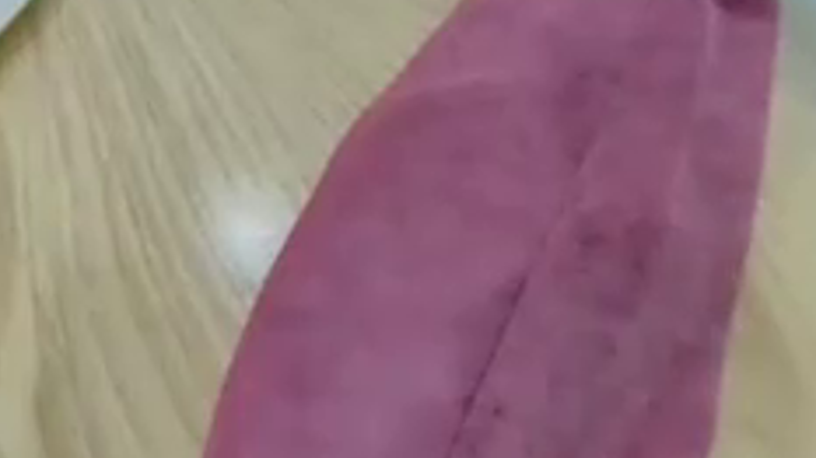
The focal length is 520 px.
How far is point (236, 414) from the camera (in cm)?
11.8
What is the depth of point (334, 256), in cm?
13.7
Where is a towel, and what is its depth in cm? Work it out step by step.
Location: (527, 232)
Endpoints: (284, 251), (707, 454)
Size in pixels = √((707 - 284)² + (454 - 251)²) = 469 px
Real size ≈ 13.0 cm
Distance = focal length × real size / size in pixels = 520 × 13.0 / 469 = 14.4 cm
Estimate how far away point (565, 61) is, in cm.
17.6
